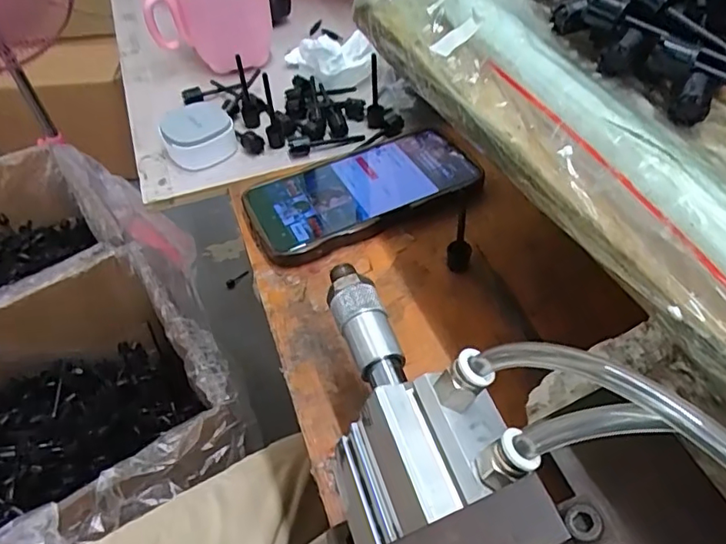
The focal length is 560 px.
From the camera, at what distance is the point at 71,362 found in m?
0.80

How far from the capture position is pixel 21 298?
70.9cm

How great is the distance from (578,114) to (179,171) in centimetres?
32.7

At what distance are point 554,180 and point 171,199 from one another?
0.31m

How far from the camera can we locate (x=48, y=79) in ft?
4.23

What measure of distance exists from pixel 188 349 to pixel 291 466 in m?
0.24

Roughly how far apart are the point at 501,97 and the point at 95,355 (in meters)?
0.75

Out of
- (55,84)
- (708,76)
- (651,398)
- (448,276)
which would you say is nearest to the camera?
(651,398)

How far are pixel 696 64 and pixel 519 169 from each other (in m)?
0.08

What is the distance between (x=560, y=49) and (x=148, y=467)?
518 mm

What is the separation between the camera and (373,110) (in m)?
0.47

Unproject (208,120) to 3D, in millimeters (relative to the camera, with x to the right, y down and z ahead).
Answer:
(-121, -120, 442)

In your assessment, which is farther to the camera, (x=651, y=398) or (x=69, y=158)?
(x=69, y=158)

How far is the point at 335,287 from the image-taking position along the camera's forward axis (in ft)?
0.87

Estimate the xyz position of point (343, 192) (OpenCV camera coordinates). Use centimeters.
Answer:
(-1.4, -5.6, 39.7)

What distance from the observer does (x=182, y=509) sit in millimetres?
427

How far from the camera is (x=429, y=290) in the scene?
35.2 centimetres

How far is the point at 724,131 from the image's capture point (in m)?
0.22

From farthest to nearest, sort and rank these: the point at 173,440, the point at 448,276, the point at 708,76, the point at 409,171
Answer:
1. the point at 173,440
2. the point at 409,171
3. the point at 448,276
4. the point at 708,76

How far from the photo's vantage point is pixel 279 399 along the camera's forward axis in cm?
108.4

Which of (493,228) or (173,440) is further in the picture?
(173,440)

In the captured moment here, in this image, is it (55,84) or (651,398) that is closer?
(651,398)

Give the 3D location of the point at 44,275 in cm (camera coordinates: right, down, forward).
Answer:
(-41.1, 0.4, 72.3)
